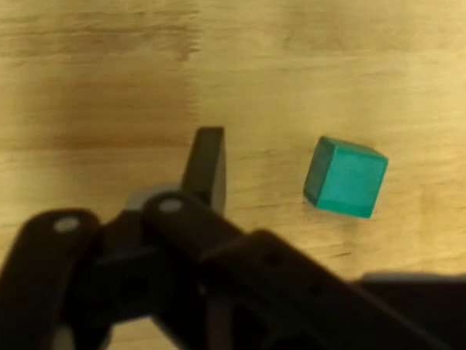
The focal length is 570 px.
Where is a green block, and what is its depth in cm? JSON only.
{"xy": [350, 178], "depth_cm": 29.8}
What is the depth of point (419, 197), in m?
0.333
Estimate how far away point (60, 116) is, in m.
0.282
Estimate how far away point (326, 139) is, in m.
0.307
